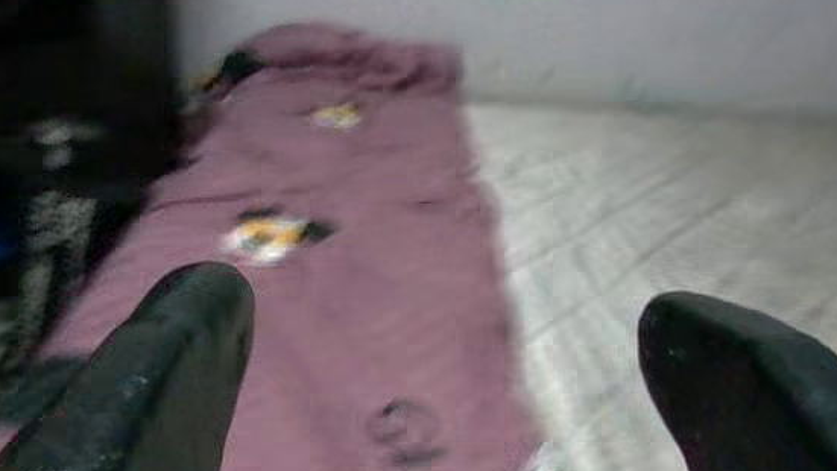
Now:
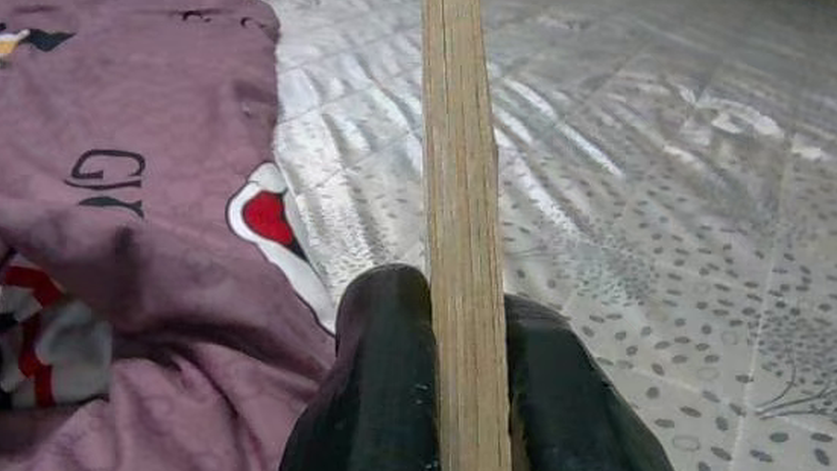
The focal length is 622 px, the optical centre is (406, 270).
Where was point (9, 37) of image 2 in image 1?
[290, 225]
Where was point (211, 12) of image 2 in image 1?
[441, 202]
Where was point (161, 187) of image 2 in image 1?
[460, 461]
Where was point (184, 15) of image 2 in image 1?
[421, 206]
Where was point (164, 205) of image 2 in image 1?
out of view
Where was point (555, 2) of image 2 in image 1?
[754, 178]
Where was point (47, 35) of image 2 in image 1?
[317, 227]
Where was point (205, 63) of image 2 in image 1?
[455, 278]
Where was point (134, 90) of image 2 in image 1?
[406, 315]
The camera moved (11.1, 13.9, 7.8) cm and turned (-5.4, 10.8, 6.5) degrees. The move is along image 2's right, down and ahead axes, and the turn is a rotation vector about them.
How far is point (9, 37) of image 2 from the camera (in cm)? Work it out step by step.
In image 1: (290, 225)
Lens distortion: small
Without the rotation = (290, 225) rotated by (5.4, -10.8, -6.5) degrees = (153, 183)
Shift in y = 183 − 37 = 146 px
Pixels from centre = 183 − 270 = -87 px
Depth = (focal length × move down − pixels from centre × move ahead) / shift = (622 × 13.9 − (-87) × 7.8) / 146 = (8645.8 − (-678.6)) / 146 = 9324.4 / 146 = 63.9 cm
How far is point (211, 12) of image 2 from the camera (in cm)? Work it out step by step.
In image 1: (441, 202)
Lens distortion: small
Without the rotation = (441, 202) rotated by (5.4, -10.8, -6.5) degrees = (311, 144)
Shift in y = 144 − 12 = 132 px
Pixels from centre = 144 − 270 = -126 px
Depth = (focal length × move down − pixels from centre × move ahead) / shift = (622 × 13.9 − (-126) × 7.8) / 132 = (8645.8 − (-982.8)) / 132 = 9628.6 / 132 = 72.9 cm
